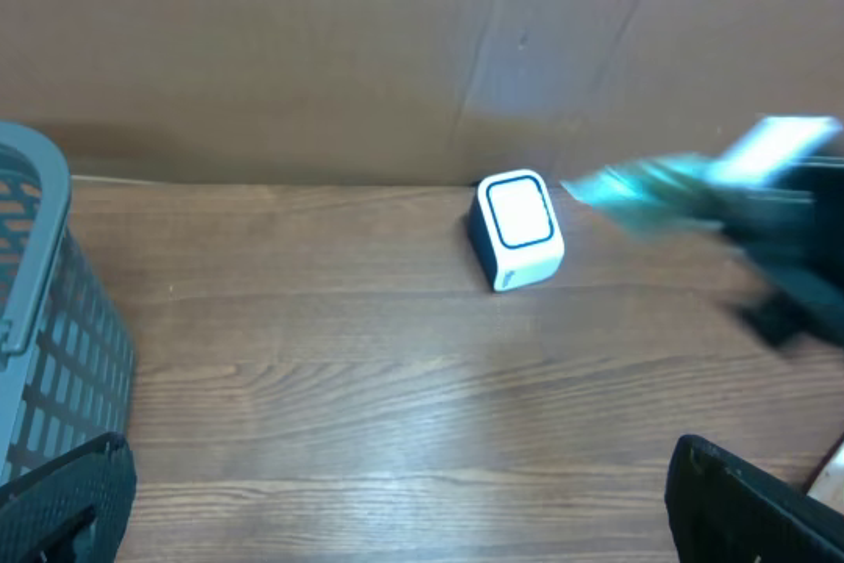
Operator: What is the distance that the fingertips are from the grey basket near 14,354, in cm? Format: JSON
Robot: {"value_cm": 30.1}
